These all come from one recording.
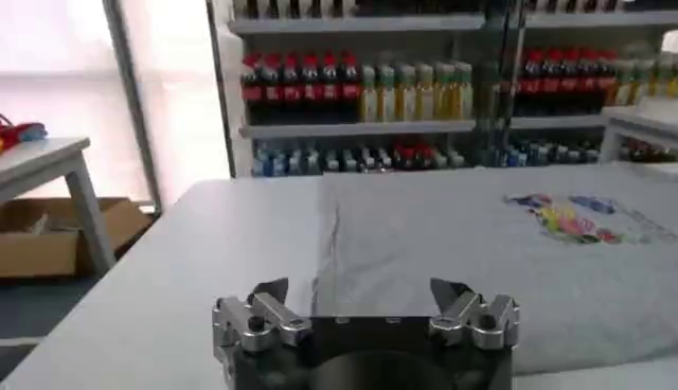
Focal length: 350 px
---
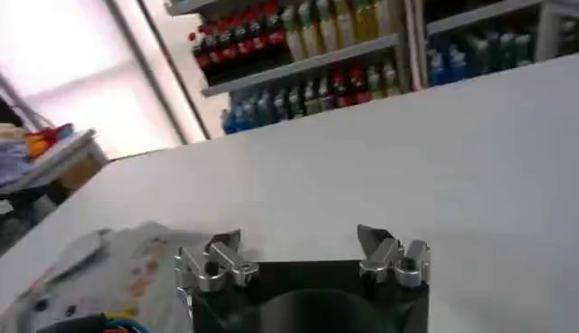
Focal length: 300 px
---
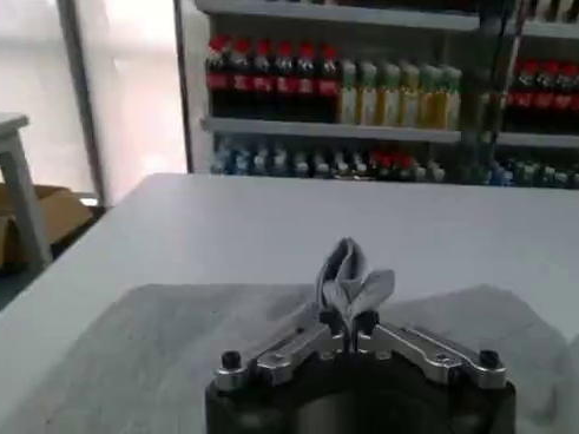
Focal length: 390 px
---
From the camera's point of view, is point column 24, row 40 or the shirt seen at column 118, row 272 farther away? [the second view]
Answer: point column 24, row 40
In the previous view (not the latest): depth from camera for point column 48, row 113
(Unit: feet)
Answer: approx. 7.9 feet
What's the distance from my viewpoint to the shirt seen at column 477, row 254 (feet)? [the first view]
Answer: approx. 1.2 feet
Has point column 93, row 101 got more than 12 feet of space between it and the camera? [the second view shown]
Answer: no
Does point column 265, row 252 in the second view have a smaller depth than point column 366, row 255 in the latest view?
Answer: yes
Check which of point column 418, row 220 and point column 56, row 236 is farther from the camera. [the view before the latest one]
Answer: point column 56, row 236
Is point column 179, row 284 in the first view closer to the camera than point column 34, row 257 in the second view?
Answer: yes
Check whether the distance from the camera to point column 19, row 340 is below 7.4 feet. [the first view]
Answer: yes
